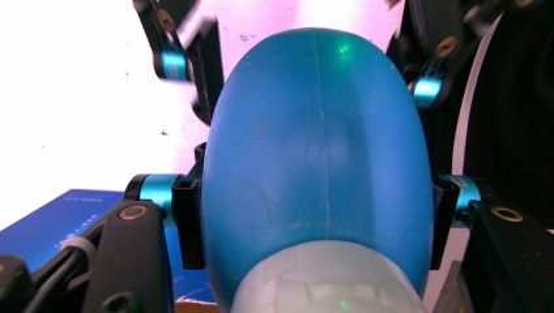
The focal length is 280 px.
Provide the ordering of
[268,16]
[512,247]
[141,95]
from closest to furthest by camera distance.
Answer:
1. [512,247]
2. [268,16]
3. [141,95]

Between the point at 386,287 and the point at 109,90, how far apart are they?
348 millimetres

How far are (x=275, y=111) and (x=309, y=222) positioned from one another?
28 millimetres

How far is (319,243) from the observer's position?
0.06 meters

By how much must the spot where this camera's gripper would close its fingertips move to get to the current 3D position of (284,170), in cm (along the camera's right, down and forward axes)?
(-0.8, -0.4, -4.6)

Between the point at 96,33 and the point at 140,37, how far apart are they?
4.7 cm

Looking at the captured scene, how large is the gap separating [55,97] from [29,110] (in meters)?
0.04

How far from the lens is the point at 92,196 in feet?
1.12

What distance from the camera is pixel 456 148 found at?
37.9 centimetres

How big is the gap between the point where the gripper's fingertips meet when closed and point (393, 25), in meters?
0.25

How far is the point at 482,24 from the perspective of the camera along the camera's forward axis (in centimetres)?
9.5

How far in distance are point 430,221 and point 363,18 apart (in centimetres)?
27.0

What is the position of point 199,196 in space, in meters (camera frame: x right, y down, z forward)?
(-0.023, 0.012, 0.084)

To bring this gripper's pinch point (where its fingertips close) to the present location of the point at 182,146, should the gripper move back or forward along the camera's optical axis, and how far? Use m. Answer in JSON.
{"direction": "forward", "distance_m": 0.222}

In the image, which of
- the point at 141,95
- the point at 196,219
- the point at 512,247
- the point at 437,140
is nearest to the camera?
the point at 512,247

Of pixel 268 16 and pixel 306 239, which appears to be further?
pixel 268 16

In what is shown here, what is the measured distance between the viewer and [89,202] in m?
0.33

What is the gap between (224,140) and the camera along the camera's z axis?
7.3 centimetres

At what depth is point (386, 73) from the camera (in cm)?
7.6

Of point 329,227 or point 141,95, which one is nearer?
point 329,227

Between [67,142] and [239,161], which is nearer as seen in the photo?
[239,161]

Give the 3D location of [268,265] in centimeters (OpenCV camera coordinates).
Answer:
(-0.2, 2.3, 6.0)

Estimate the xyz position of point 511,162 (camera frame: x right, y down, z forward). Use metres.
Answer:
(0.276, 0.007, 0.331)

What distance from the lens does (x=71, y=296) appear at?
2.40 inches

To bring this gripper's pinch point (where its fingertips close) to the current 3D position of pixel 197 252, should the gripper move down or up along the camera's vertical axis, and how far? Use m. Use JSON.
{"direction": "down", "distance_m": 0.022}

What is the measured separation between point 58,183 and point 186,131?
18.5 centimetres

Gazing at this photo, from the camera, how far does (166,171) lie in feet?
1.14
